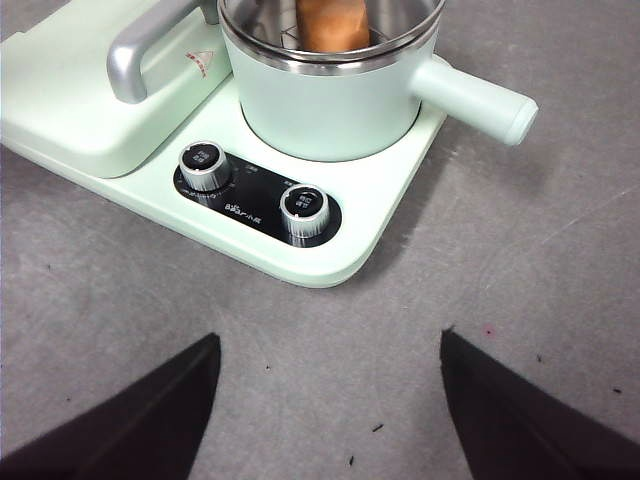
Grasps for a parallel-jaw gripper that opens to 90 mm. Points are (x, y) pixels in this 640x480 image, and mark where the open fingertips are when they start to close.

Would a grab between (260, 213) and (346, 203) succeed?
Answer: Yes

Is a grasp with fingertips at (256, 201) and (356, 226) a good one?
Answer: Yes

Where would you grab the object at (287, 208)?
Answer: [[266, 218], [344, 213]]

